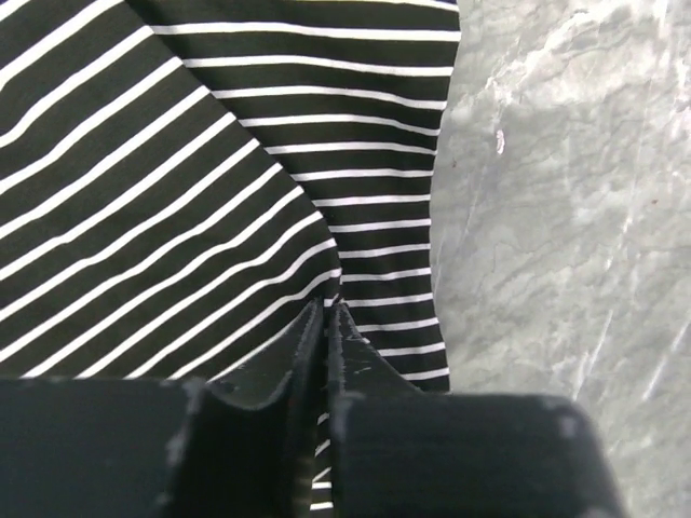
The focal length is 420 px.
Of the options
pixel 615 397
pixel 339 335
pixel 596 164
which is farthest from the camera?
pixel 615 397

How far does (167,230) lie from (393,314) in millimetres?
83

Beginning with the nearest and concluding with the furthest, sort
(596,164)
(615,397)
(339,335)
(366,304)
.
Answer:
1. (339,335)
2. (366,304)
3. (596,164)
4. (615,397)

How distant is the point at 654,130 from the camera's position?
18.0cm

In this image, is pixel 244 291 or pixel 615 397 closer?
pixel 244 291

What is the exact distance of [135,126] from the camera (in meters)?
0.122

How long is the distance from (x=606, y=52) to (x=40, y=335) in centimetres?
22.7

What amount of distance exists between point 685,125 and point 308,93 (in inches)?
6.66

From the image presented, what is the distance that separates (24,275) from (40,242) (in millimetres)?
11

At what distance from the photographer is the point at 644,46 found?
17.1cm

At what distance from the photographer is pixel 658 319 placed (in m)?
0.203

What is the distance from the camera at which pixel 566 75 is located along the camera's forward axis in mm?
164

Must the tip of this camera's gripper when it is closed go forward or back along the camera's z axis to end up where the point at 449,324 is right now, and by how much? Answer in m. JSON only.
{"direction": "forward", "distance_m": 0.024}

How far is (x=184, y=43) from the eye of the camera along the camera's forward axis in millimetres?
125

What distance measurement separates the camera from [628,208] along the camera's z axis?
0.608ft

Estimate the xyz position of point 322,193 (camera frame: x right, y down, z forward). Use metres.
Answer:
(-0.007, -0.023, 0.142)

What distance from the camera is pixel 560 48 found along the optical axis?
16.1 centimetres

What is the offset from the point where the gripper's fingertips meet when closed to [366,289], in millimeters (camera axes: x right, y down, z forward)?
(14, -8, 4)

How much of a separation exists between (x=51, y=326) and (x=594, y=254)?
8.25 inches

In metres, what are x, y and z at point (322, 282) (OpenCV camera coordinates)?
(-0.007, 0.007, 0.144)

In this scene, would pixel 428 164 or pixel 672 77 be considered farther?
pixel 672 77

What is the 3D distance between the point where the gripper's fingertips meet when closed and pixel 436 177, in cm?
6.5

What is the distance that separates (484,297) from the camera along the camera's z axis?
0.175 m

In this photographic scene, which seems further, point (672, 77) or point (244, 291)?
point (672, 77)

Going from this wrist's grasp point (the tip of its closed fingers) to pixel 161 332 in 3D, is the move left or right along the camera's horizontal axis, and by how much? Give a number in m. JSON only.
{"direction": "left", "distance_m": 0.053}

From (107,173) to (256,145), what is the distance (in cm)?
4.4

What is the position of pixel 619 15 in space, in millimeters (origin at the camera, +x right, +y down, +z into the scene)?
(109, -97, 165)
